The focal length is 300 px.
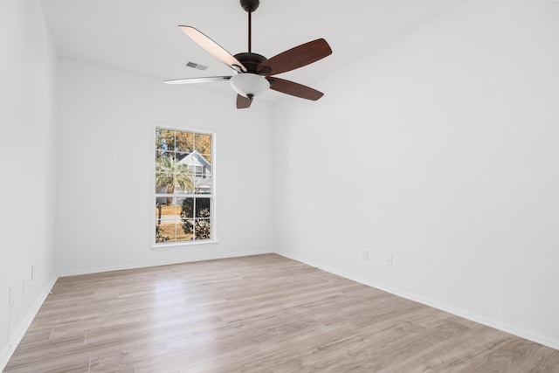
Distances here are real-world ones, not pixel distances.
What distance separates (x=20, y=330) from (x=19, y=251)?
0.57 metres

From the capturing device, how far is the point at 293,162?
502 centimetres

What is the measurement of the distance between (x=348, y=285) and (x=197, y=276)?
1877 millimetres

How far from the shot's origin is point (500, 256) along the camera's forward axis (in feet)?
7.81

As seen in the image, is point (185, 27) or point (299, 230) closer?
point (185, 27)

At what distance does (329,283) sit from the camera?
3.54 metres

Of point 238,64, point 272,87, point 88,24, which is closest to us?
point 238,64

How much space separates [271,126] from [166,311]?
3751 millimetres

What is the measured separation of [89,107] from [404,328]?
4466 mm

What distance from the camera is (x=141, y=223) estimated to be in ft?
14.1

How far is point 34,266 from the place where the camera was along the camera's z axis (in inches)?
104

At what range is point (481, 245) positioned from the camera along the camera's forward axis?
250 centimetres

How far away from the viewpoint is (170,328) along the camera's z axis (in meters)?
2.31

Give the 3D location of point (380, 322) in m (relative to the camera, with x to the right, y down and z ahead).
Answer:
(0.82, 1.11, 2.43)

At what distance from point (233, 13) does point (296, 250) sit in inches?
136

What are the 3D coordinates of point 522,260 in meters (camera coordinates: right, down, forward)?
(1.84, 0.56, 2.26)

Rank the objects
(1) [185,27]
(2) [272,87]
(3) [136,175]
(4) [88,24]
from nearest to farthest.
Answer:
(1) [185,27] < (2) [272,87] < (4) [88,24] < (3) [136,175]

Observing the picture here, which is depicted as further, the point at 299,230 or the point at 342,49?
the point at 299,230

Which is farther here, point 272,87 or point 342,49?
point 342,49

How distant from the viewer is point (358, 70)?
3752mm

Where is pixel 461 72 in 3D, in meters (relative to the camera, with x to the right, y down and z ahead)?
(1.63, -1.02, 2.67)

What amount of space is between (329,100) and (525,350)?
10.9 feet

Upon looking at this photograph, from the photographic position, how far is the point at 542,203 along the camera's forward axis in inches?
84.8
